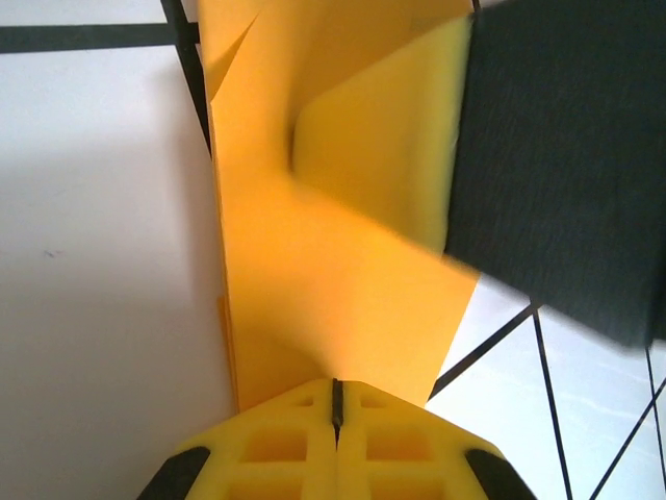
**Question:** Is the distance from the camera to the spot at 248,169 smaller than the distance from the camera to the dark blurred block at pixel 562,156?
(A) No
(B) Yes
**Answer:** (A) No

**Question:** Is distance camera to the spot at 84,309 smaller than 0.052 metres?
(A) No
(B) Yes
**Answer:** (A) No

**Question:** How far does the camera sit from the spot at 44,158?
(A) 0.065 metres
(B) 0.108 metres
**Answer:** (A) 0.065 metres

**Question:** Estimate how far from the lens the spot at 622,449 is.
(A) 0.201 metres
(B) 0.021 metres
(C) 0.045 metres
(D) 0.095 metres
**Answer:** (A) 0.201 metres

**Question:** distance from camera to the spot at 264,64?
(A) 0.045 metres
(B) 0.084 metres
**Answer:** (B) 0.084 metres

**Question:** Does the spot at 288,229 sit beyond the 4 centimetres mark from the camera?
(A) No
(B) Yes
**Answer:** (B) Yes

